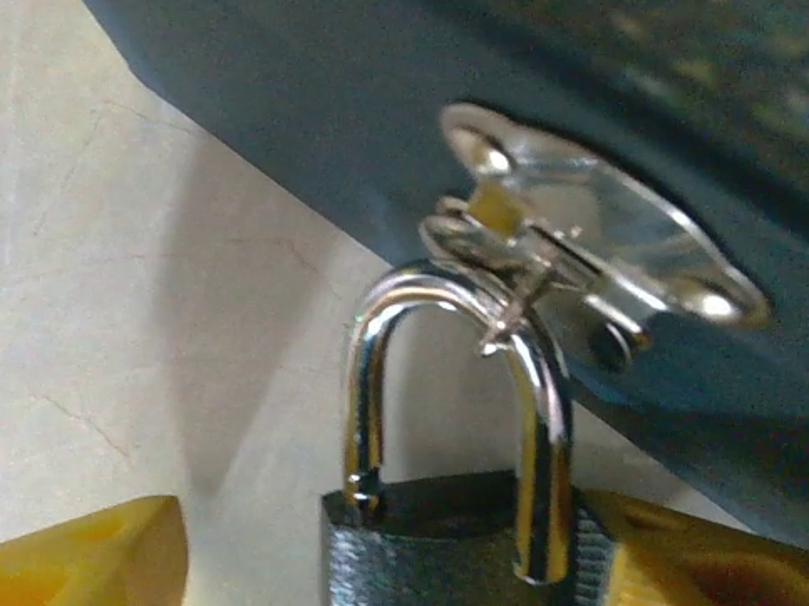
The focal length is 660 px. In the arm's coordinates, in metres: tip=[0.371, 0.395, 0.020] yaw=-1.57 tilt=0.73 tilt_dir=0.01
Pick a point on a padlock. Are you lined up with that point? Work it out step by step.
Padlock: pixel (444, 591)
Going straight down, the gripper lands at: (371, 531)
Error right in the image ≈ 0.008 m
Error up in the image ≈ -0.005 m
Image right, in the arm's axes = (cos(yaw), sin(yaw)) = (cos(-1.57), sin(-1.57)) = (0.001, -1.000)
Image up, in the arm's axes = (-sin(yaw), cos(yaw)) = (1.000, 0.001)
Move = error right × image right + error up × image up = 0.008 × (0.001, -1.000) + (-0.005) × (1.000, 0.001) = (-0.005, -0.008) m
New position = tip + move = (0.371, 0.395) + (-0.005, -0.008) = (0.366, 0.387) m
Distance to move = √((-0.005)² + (-0.008)²) = 0.009 m
Lined up (within 0.02 m)? 0.009 < 0.02, so yes
